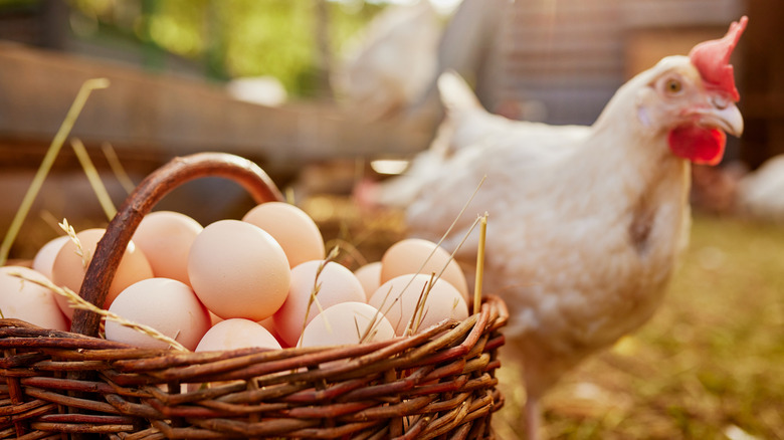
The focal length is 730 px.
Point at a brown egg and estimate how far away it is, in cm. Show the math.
Position in the image: (159, 313)
Edge pixels: (109, 309), (208, 314)
Size in pixels = √((208 − 109)² + (314 − 309)²) = 99 px
True size ≈ 4.7 cm
Depth = focal length × true size ÷ size in pixels = 730 × 4.7 ÷ 99 = 34.7 cm
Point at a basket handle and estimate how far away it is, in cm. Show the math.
Position in the image: (145, 203)
Edge pixels: (72, 321), (233, 155)
Size in pixels = √((233 − 72)² + (321 − 155)²) = 231 px
True size ≈ 10.9 cm
Depth = focal length × true size ÷ size in pixels = 730 × 10.9 ÷ 231 = 34.4 cm
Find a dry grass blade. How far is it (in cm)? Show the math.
Position in the image: (99, 310)
Edge pixels: (12, 270), (187, 351)
Size in pixels = √((187 − 12)² + (351 − 270)²) = 193 px
True size ≈ 8.2 cm
Depth = focal length × true size ÷ size in pixels = 730 × 8.2 ÷ 193 = 31.0 cm
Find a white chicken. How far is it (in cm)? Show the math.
Position in the image: (578, 204)
Edge pixels: (484, 288), (744, 26)
Size in pixels = √((744 − 484)² + (288 − 26)²) = 369 px
True size ≈ 24.1 cm
Depth = focal length × true size ÷ size in pixels = 730 × 24.1 ÷ 369 = 47.7 cm
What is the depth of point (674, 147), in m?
0.454
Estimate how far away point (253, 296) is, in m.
0.351
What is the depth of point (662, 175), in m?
0.466
